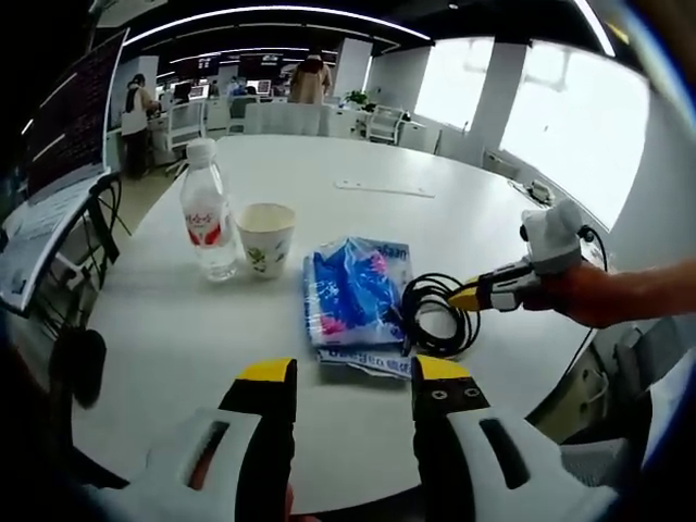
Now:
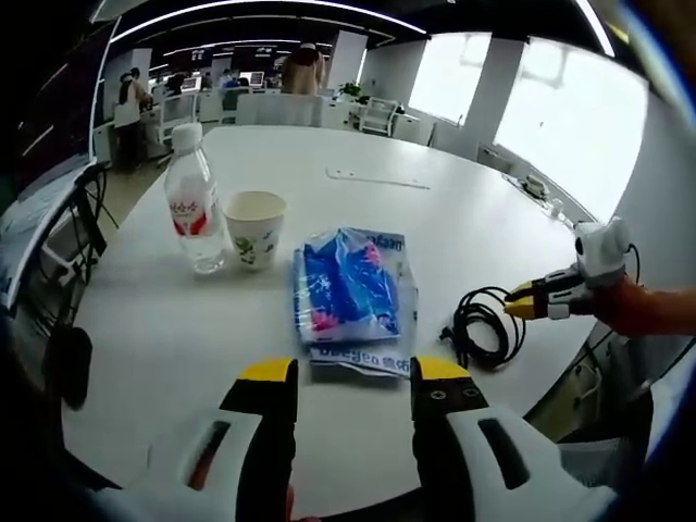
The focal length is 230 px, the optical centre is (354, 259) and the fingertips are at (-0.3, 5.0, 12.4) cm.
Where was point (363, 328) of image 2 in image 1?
[370, 332]
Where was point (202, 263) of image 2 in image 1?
[216, 271]
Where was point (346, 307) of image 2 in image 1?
[354, 312]
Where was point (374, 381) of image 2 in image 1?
[379, 381]
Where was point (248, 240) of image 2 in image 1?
[260, 250]
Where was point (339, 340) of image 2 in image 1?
[348, 344]
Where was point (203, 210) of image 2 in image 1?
[218, 222]
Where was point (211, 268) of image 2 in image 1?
[224, 275]
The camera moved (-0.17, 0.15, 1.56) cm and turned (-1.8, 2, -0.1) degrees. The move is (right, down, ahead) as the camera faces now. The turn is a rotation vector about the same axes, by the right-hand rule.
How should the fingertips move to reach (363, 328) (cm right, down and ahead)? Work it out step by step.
Same point in image 1: (370, 332)
Lens distortion: small
Without the rotation = (370, 332) rotated by (1.8, -2, 0.1) degrees = (362, 324)
Shift in y = 324 - 328 = -4 px, too small to triangulate
Depth: about 20.2 cm
Right of the camera: about 0.8 cm
Down from the camera: about 6.3 cm
Offset = (right, down, depth) - fingertips = (0.8, 6.3, 20.2) - (-0.3, 5.0, 12.4) = (1.1, 1.3, 7.8) cm
Would closing now pinch that exact spot? no
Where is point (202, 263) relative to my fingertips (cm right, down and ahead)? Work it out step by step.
Same point in image 1: (216, 271)
Lens distortion: too large to triangulate
Depth: about 22.9 cm
Right of the camera: about -18.0 cm
Down from the camera: about 0.6 cm
Offset = (right, down, depth) - fingertips = (-18.0, 0.6, 22.9) - (-0.3, 5.0, 12.4) = (-17.7, -4.4, 10.5) cm
Would closing now pinch that exact spot? no
